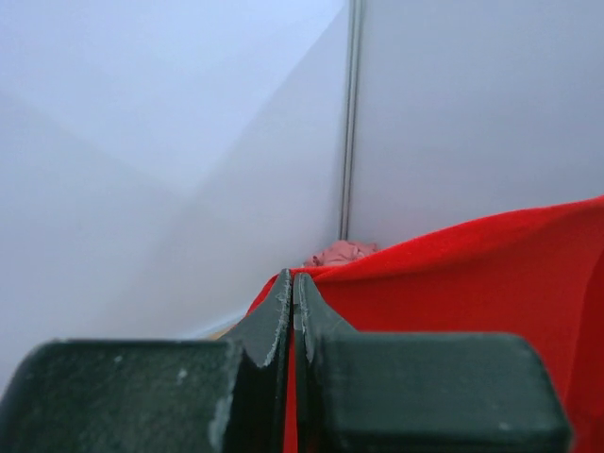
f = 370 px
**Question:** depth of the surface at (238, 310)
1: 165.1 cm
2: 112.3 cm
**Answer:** 2: 112.3 cm

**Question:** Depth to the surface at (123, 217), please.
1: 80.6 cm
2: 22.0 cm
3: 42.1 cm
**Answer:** 1: 80.6 cm

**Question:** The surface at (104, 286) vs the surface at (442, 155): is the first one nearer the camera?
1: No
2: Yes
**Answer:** 2: Yes

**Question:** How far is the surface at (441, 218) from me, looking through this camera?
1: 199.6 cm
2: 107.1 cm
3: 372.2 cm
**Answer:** 2: 107.1 cm

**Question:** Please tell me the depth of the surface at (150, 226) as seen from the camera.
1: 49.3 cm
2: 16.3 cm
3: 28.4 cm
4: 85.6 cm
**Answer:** 4: 85.6 cm

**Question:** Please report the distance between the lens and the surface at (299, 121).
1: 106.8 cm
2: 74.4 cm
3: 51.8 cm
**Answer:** 1: 106.8 cm

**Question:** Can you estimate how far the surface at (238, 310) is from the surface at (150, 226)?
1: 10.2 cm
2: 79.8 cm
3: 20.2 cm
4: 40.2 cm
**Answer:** 4: 40.2 cm

